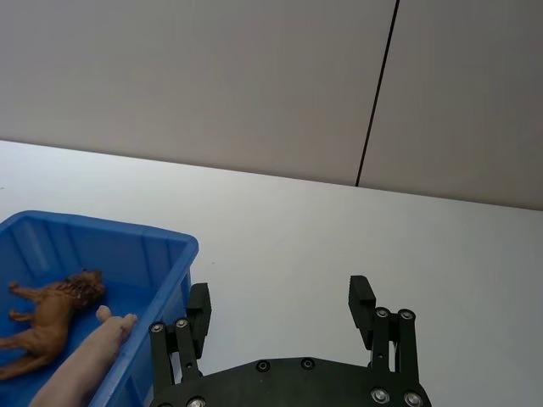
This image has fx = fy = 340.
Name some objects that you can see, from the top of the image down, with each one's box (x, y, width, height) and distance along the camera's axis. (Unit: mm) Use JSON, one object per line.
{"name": "blue plastic bin", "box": [0, 211, 199, 196], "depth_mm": 318}
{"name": "brown toy lion", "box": [0, 269, 105, 111], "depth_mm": 277}
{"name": "pink toy pig", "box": [29, 305, 108, 102], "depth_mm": 206}

